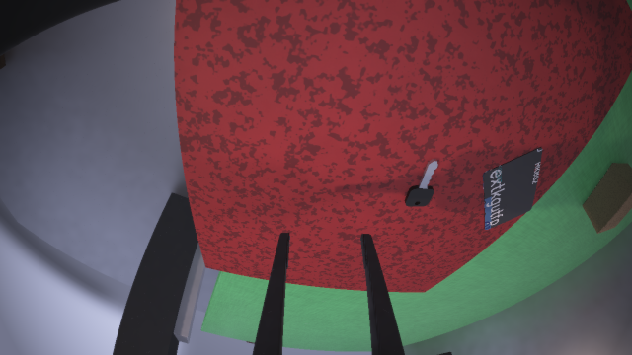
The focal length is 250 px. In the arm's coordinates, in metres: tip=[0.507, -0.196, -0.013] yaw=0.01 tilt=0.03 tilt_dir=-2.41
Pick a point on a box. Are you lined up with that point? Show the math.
Box: pixel (596, 197)
Where the gripper would land: (325, 192)
Offset right in the picture ~ 0.307 m
Offset up in the picture ~ 0.011 m
Picture right, in the arm's axes = (cos(yaw), sin(yaw)) = (cos(0.01), sin(0.01)) = (1.000, 0.010)
Picture up, in the arm's axes = (-sin(yaw), cos(yaw)) = (-0.010, 1.000)
Move = offset right * picture right + offset up * picture up = 0.307 * (1.000, 0.010) + 0.011 * (-0.010, 1.000) = (0.307, 0.014) m
Target = tip + move = (0.507, -0.196) + (0.307, 0.014) = (0.814, -0.182) m
Distance to move = sqrt(0.307**2 + 0.014**2) = 0.307 m
Lined up (within 0.02 m)? 0.307 >= 0.02, so no
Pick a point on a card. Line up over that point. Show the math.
Card: pixel (511, 188)
Where the gripper would land: (325, 192)
Offset right in the picture ~ 0.147 m
Offset up in the picture ~ 0.012 m
Picture right, in the arm's axes = (cos(yaw), sin(yaw)) = (cos(0.01), sin(0.01)) = (1.000, 0.010)
Picture up, in the arm's axes = (-sin(yaw), cos(yaw)) = (-0.010, 1.000)
Move = offset right * picture right + offset up * picture up = 0.147 * (1.000, 0.010) + 0.012 * (-0.010, 1.000) = (0.147, 0.013) m
Target = tip + move = (0.507, -0.196) + (0.147, 0.013) = (0.654, -0.183) m
Distance to move = sqrt(0.147**2 + 0.013**2) = 0.148 m
Lined up before the move (within 0.02 m)? 0.148 >= 0.02, so no
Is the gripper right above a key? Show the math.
Key: pixel (422, 190)
Where the gripper would land: (325, 192)
Offset right in the picture ~ 0.064 m
Offset up in the picture ~ 0.008 m
Picture right, in the arm's axes = (cos(yaw), sin(yaw)) = (cos(0.01), sin(0.01)) = (1.000, 0.010)
Picture up, in the arm's axes = (-sin(yaw), cos(yaw)) = (-0.010, 1.000)
Move = offset right * picture right + offset up * picture up = 0.064 * (1.000, 0.010) + 0.008 * (-0.010, 1.000) = (0.064, 0.009) m
Target = tip + move = (0.507, -0.196) + (0.064, 0.009) = (0.571, -0.187) m
Distance to move = sqrt(0.064**2 + 0.009**2) = 0.065 m
Lined up (within 0.02 m)? 0.065 >= 0.02, so no
